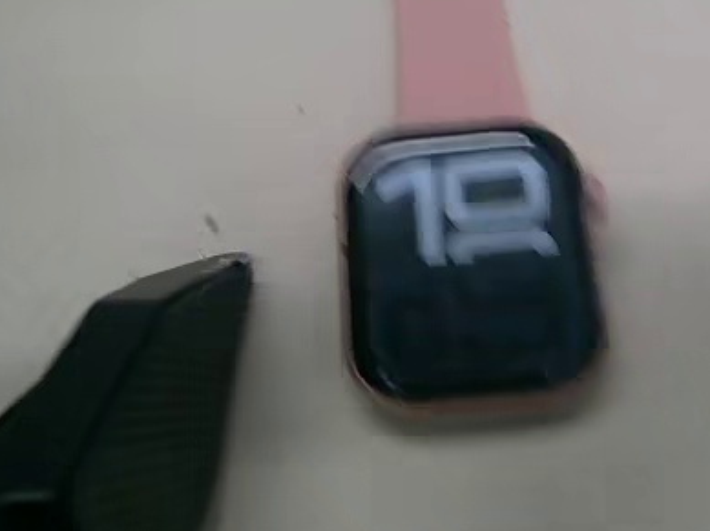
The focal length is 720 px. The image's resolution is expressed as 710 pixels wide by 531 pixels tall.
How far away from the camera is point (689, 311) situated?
0.314 feet

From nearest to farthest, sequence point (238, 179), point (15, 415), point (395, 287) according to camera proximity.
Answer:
1. point (15, 415)
2. point (395, 287)
3. point (238, 179)

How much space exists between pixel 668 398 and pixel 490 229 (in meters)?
0.032

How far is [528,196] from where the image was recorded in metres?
0.089

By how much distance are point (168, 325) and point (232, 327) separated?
18mm

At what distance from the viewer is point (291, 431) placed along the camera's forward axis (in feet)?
0.307

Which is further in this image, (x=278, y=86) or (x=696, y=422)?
(x=278, y=86)

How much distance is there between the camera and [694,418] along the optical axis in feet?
0.294

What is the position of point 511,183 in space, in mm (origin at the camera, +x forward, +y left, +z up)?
(90, -20, 10)

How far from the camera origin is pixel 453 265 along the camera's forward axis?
86 millimetres

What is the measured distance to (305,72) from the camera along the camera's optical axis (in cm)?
11.9

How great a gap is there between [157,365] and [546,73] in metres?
0.077

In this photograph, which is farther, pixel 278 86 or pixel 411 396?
pixel 278 86

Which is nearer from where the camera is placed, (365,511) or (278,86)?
(365,511)

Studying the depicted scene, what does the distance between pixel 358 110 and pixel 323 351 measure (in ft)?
0.129

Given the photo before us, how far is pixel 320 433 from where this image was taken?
0.306 ft

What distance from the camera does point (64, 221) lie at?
0.110 m

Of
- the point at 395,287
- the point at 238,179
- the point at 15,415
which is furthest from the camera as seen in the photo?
the point at 238,179

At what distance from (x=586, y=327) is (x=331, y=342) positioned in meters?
0.034

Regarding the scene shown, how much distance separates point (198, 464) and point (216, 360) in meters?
0.012

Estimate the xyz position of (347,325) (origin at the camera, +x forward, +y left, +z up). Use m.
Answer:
(0.088, 0.001, -0.007)

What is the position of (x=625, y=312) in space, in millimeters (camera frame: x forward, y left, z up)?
(95, -37, -7)

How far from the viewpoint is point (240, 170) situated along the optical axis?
110mm
